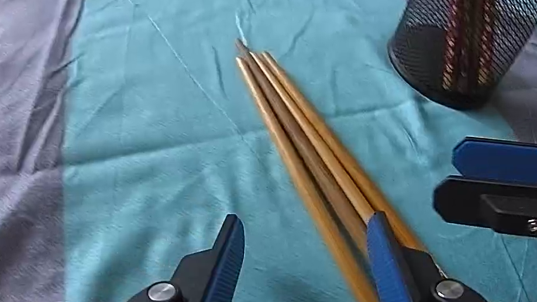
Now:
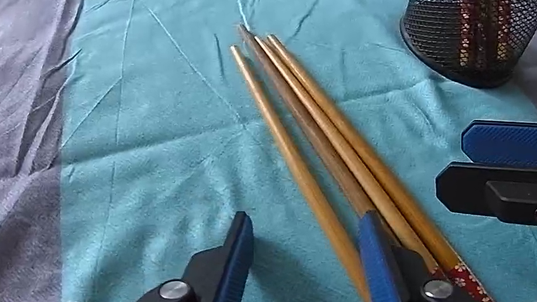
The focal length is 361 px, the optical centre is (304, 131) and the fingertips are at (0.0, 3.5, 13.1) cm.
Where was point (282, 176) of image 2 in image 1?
[277, 186]
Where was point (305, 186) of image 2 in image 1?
[300, 195]
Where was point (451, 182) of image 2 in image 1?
[448, 194]
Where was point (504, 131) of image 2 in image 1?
[495, 149]
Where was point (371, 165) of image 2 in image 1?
[356, 179]
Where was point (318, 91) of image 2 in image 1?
[308, 108]
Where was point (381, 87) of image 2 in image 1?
[369, 106]
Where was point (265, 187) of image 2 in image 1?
[262, 196]
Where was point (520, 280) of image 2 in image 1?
[493, 288]
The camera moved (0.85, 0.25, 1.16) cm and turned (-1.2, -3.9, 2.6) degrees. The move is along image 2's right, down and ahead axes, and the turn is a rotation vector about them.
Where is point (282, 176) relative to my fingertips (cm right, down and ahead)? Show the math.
Match in image 1: (277, 186)
Lens distortion: small
With the camera's turn undone = (277, 186) rotated by (1.2, 3.9, -2.6) degrees = (304, 179)
Shift in x = 304 - 282 = 22 px
Pixels from centre = 304 - 304 = 0 px
Depth = (focal length * move right - pixels from centre * move ahead) / shift = (361 * 0.85 - 0 * 1.16) / 22 = (306.85 - 0) / 22 = 306.85 / 22 = 13.9 cm
Right of the camera = (x - centre x) * depth / focal length = (282 - 304) * 13.9 / 361 = -0.8 cm
Down from the camera = (y - centre y) * depth / focal length = (176 - 131) * 13.9 / 361 = 1.7 cm
Offset = (right, down, depth) - fingertips = (-0.8, 1.7, 13.9) - (0.0, 3.5, 13.1) = (-0.8, -1.8, 0.8) cm
Between the fingers? maybe
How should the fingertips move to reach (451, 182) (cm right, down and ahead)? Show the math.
Match in image 1: (448, 194)
Lens distortion: too large to triangulate
Depth ~ 11.1 cm
Right of the camera ~ 4.8 cm
Down from the camera ~ 1.7 cm
Offset = (right, down, depth) - fingertips = (4.8, 1.7, 11.1) - (0.0, 3.5, 13.1) = (4.8, -1.8, -2.0) cm
Between the fingers? no
